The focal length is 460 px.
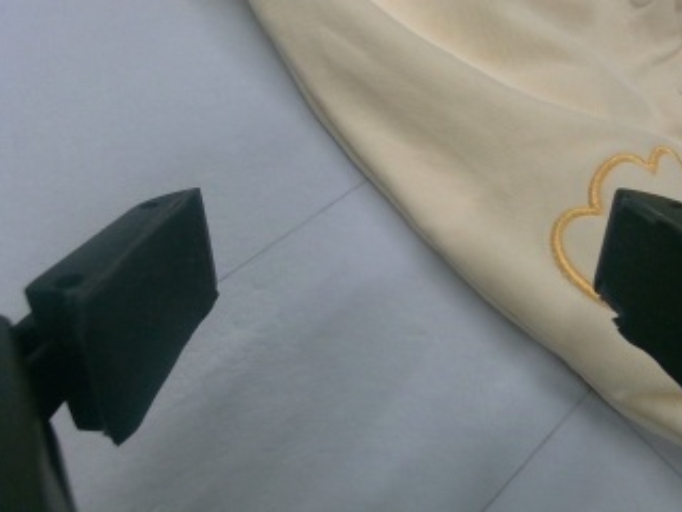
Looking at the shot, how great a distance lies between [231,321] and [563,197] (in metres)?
0.10

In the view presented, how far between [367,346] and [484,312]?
3.7cm

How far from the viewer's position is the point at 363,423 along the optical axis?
4.83 inches

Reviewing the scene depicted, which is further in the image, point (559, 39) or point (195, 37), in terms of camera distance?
point (195, 37)

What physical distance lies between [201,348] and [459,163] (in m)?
0.09

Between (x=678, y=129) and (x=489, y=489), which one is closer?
(x=489, y=489)

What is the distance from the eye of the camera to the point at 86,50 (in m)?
0.18

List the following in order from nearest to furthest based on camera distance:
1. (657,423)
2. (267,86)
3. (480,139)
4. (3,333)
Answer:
(3,333) → (657,423) → (480,139) → (267,86)

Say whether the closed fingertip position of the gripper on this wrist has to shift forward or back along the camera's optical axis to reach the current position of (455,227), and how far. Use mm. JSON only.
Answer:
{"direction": "forward", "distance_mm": 28}

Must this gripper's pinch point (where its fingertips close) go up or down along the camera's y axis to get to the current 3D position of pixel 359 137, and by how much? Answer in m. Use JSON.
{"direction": "up", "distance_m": 0.034}

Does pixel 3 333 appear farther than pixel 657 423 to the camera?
No

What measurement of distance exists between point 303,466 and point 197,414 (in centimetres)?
3.1

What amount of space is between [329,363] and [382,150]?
0.227 ft

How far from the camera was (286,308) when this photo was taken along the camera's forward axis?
0.447 feet

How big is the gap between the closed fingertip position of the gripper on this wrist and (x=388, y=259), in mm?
37

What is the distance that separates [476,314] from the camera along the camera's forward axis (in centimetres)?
13.6

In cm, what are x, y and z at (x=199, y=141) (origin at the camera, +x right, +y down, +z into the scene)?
(-4.8, -3.9, 16.1)

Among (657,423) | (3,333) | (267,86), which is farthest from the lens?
(267,86)

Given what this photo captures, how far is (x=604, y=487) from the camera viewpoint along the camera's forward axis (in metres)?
0.12

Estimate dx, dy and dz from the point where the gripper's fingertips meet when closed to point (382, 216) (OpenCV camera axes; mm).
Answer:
(1, -8, 42)

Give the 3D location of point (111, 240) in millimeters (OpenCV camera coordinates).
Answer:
(-36, -3, 75)

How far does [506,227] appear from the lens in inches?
5.25

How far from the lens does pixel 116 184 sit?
0.15 metres

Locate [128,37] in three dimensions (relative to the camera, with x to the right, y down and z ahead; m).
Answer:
(-0.081, -0.083, 0.181)

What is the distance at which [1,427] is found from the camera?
5.0 centimetres

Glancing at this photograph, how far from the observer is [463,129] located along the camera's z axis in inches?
5.50

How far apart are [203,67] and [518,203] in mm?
124
